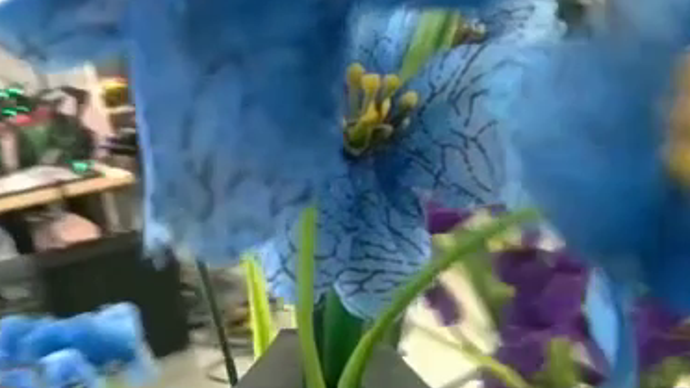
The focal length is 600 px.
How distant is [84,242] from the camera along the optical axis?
2.521 meters

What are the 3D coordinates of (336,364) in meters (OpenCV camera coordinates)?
(-0.001, 0.027, 0.092)

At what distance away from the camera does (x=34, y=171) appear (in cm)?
273.3

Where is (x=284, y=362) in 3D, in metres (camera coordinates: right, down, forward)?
(-0.009, 0.025, 0.087)

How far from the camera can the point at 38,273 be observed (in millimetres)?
2307

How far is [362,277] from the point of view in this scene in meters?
0.102

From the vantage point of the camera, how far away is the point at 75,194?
8.152ft

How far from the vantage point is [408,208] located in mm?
105

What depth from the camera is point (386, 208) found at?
10.5 cm

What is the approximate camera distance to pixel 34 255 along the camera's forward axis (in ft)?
7.976

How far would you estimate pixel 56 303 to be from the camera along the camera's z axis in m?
2.343
